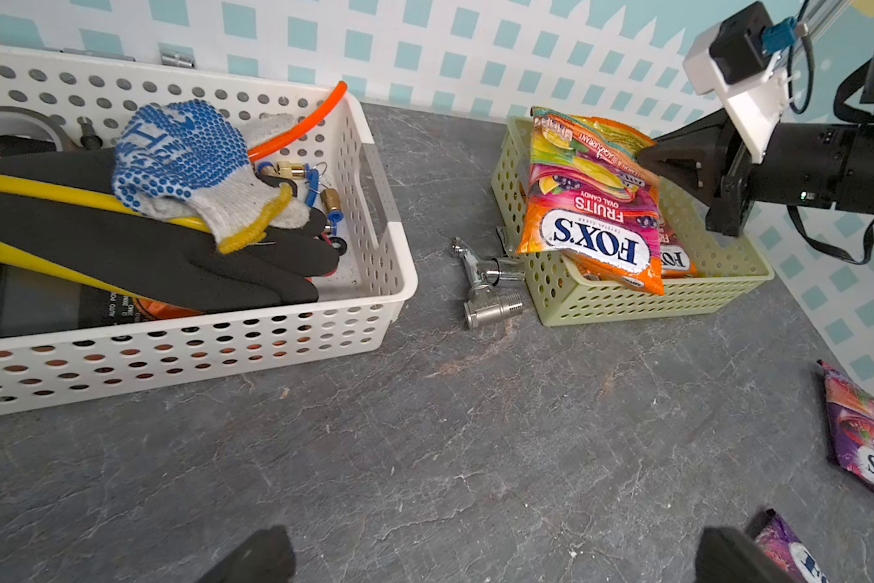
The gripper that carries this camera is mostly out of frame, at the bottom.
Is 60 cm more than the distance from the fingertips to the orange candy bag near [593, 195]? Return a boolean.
True
